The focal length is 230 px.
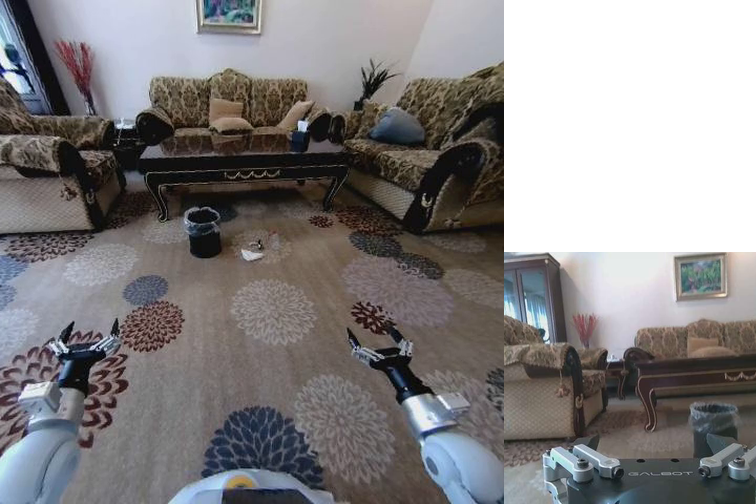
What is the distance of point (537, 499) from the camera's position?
3.150ft

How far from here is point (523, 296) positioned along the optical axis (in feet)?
11.57

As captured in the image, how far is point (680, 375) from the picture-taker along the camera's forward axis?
5.360ft

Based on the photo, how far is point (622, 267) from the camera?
371.9cm

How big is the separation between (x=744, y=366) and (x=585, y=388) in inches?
45.25

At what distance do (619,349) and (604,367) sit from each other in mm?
1348

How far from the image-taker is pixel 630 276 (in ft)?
12.20

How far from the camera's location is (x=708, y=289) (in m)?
3.60

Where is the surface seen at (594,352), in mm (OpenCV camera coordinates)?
(-354, -254, 2372)

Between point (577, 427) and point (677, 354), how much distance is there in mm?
2052

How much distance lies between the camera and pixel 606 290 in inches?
148.69

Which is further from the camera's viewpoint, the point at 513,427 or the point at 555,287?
the point at 555,287

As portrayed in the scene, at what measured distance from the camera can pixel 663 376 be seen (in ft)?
5.40

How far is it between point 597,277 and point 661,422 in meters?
2.81

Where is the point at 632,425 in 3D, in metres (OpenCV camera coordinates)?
(0.021, 0.388, 1.899)

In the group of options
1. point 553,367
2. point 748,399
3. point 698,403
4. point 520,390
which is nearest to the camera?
point 698,403

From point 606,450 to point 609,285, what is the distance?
3024 mm

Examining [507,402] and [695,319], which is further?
[695,319]

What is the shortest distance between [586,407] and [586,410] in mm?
18

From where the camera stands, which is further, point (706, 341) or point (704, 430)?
point (706, 341)

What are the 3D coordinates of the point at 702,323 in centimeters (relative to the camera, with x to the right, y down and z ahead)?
(108.5, -80.9, 344.7)

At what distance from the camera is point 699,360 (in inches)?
60.36

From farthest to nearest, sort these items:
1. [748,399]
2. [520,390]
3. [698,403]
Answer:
[748,399], [520,390], [698,403]
